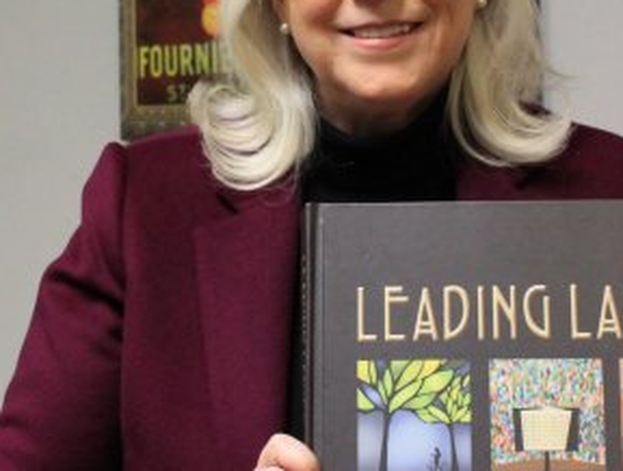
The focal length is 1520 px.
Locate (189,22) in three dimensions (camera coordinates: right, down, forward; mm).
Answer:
(-198, -345, 2449)

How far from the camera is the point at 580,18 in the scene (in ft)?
6.58

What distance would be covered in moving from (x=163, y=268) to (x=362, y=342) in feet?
1.32

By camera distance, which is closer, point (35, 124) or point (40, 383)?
point (40, 383)

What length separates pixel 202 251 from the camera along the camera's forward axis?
4.65 feet

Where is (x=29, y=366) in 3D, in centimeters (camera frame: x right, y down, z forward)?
(-27, 12, 144)

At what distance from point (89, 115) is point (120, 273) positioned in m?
1.22

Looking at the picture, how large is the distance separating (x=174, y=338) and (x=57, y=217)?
133cm

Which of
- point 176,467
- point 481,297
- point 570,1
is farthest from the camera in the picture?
point 570,1

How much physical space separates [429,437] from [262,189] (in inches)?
18.0

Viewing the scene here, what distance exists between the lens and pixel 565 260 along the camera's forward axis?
1065mm

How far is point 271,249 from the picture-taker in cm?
140

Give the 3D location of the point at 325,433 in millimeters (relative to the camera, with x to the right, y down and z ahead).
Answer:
(10, 136, 1050)

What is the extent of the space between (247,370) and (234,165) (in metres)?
0.21

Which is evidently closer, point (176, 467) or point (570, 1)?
point (176, 467)

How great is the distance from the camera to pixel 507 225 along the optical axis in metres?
1.07

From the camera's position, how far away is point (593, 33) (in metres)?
1.99

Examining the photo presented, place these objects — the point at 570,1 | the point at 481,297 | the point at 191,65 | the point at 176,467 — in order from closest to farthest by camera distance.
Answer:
the point at 481,297 < the point at 176,467 < the point at 570,1 < the point at 191,65

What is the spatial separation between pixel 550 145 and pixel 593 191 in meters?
0.06

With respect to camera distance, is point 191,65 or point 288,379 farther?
point 191,65

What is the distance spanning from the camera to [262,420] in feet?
4.39

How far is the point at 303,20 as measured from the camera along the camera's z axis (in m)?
1.41

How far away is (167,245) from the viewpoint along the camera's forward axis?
4.70 ft
